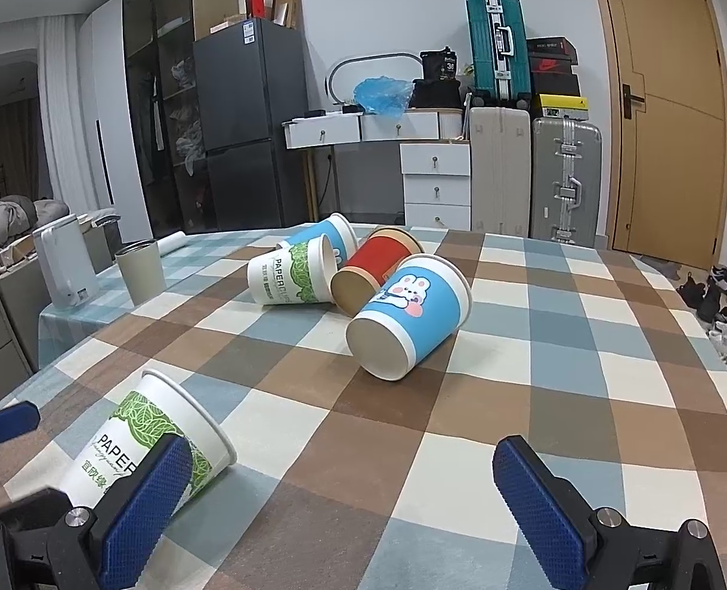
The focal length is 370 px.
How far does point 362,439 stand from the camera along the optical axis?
220mm

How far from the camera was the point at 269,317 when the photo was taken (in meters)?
0.377

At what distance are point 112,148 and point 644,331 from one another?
4001 millimetres

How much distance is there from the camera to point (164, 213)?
285.2 cm

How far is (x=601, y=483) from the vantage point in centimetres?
16.2

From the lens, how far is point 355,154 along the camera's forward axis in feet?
7.996

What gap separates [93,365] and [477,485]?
387 mm

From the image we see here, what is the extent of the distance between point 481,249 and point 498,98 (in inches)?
62.85

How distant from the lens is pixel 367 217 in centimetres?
263.8

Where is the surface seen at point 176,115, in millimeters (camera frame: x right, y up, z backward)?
(-1422, 1460, -2354)

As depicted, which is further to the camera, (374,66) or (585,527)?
(374,66)

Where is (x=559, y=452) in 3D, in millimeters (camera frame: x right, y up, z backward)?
(126, -95, -192)

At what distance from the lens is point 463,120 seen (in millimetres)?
1813

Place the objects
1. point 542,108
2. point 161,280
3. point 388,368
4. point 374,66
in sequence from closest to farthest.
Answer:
point 388,368 < point 161,280 < point 542,108 < point 374,66

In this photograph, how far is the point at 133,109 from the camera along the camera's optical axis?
2480mm

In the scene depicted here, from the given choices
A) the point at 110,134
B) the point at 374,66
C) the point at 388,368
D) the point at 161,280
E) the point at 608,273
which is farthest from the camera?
the point at 110,134

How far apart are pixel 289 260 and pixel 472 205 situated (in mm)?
1829

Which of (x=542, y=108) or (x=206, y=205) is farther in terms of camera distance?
(x=206, y=205)

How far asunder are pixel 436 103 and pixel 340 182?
963 mm

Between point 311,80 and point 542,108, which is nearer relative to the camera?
point 542,108

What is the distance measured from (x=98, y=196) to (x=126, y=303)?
3.491 metres

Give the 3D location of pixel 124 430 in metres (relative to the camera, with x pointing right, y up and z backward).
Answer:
(-0.119, -0.065, -0.145)

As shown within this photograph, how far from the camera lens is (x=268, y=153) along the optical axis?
215.4 cm
